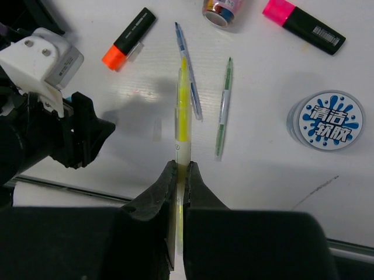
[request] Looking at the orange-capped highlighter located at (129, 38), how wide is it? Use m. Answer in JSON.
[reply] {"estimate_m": 0.025}
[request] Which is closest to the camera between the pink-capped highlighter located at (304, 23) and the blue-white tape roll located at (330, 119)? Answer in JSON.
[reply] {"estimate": "blue-white tape roll"}
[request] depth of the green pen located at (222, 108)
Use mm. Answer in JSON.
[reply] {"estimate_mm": 320}
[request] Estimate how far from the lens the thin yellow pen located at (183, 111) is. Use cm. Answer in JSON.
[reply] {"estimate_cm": 12.6}
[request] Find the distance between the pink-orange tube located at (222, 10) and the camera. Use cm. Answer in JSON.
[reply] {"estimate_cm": 27.6}
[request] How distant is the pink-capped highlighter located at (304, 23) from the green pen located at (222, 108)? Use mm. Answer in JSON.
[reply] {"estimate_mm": 143}
